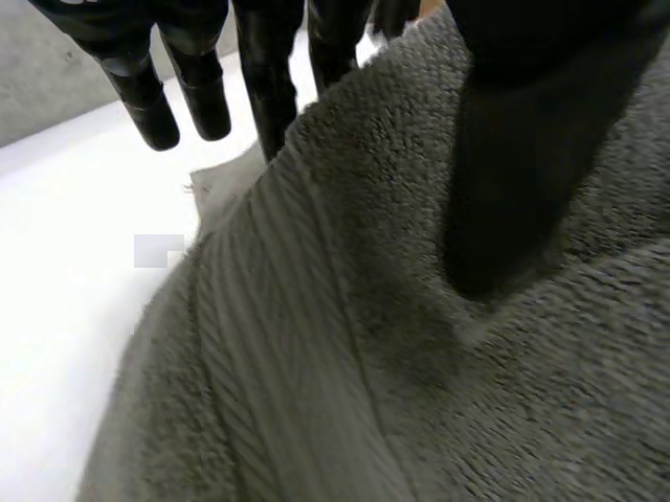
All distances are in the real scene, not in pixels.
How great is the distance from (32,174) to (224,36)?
486mm

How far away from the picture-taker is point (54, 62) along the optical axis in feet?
1.87

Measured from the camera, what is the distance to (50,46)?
22.19 inches

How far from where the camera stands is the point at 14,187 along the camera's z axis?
42.0cm

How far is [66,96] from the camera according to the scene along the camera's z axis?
59.0cm

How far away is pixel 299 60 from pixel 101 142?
1.197 feet

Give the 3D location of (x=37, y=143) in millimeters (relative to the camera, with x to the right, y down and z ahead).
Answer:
(-387, -144, 527)

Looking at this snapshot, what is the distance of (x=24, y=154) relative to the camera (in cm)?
50.2

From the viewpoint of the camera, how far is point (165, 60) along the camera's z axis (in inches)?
27.28

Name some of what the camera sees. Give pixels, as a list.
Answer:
- towel [345,346]

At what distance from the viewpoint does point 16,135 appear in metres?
0.55

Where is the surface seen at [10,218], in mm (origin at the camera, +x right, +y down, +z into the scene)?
(-289, -33, 362)

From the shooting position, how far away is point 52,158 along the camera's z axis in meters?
0.48

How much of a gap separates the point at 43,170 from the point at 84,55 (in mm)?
254
